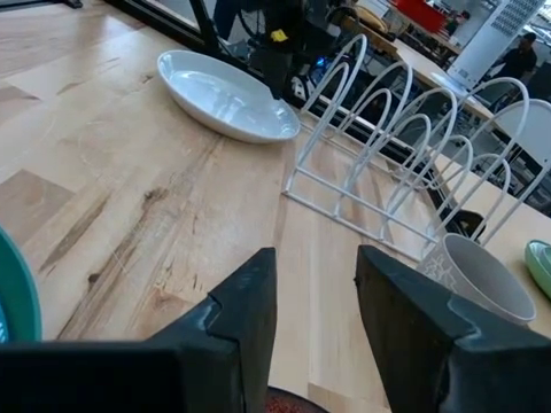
Distance between pixel x=49, y=252 and pixel x=297, y=108 please
Measure in centimeters.
Answer:
approximately 57.8 centimeters
Figure out whether pixel x=297, y=108 or pixel x=273, y=135 is nearer the camera.
Answer:
pixel x=273, y=135
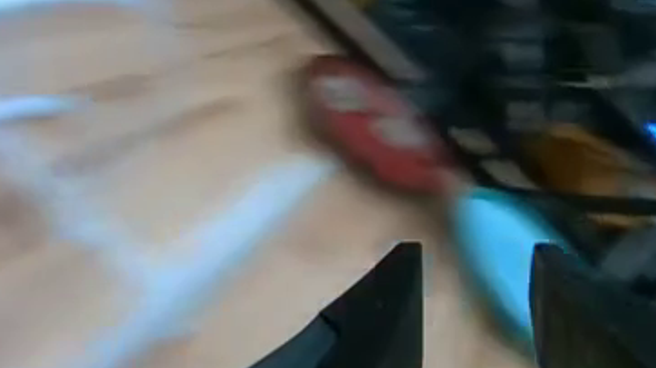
Distance between pixel x=312, y=37 and pixel x=289, y=191 please
Measure in centimeters.
Answer:
approximately 33.0 centimeters
Figure out whether pixel x=549, y=332 or pixel x=289, y=191 is nearer the camera.
Answer:
pixel x=549, y=332
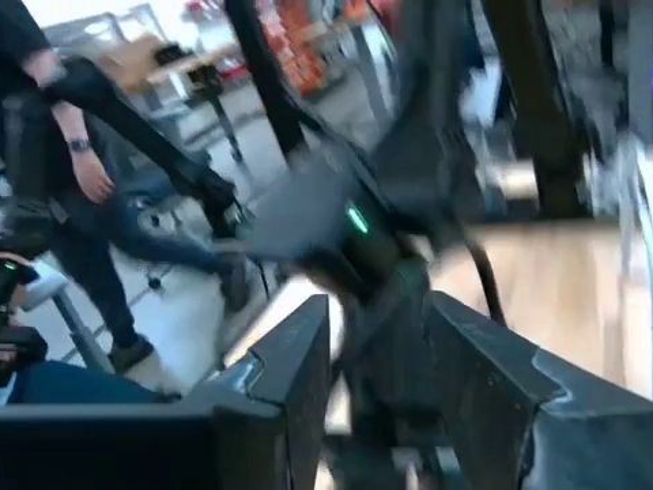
Distance between pixel x=521, y=434 and pixel x=226, y=151 please
Measure in centimeters.
Answer:
approximately 357.1 centimeters
Figure out whether pixel x=506, y=312 or pixel x=294, y=398 is nearer the camera.
Answer:
pixel x=294, y=398
